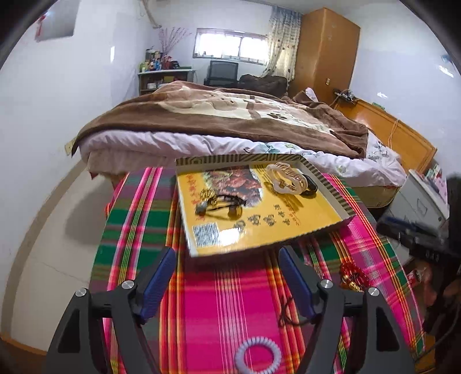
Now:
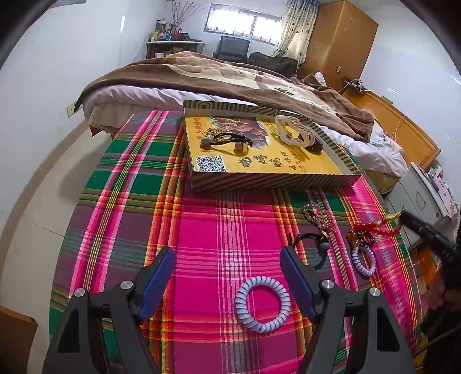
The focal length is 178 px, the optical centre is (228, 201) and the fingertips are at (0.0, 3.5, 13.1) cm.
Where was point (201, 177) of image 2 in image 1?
[199, 259]
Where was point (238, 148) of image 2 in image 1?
[232, 211]
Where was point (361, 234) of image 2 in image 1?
[354, 279]
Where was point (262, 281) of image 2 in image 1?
[257, 341]
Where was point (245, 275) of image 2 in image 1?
[242, 337]
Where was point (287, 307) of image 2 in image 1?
[279, 359]
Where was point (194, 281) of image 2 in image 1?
[201, 346]
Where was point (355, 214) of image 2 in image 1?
[349, 257]
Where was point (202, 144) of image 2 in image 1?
[197, 211]
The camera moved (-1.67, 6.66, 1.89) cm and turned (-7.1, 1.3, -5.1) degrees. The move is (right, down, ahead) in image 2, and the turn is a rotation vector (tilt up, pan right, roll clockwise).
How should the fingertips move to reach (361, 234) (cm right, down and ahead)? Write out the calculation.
In image 1: (354, 279)
Lens distortion: too large to triangulate
Estimated depth ≈ 21.5 cm
Right of the camera ≈ 20.7 cm
Down from the camera ≈ 5.2 cm
From the fingertips = (right, down, depth) - fingertips = (20.7, 5.2, 21.5) - (0.0, 3.5, 13.1) = (20.7, 1.7, 8.4) cm
Between the fingers? no
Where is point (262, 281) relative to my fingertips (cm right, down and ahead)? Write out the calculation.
In image 1: (257, 341)
Lens distortion: too large to triangulate
Estimated depth ≈ 15.2 cm
Right of the camera ≈ 3.2 cm
Down from the camera ≈ 7.5 cm
From the fingertips = (right, down, depth) - fingertips = (3.2, 7.5, 15.2) - (0.0, 3.5, 13.1) = (3.2, 4.0, 2.1) cm
Between the fingers? no
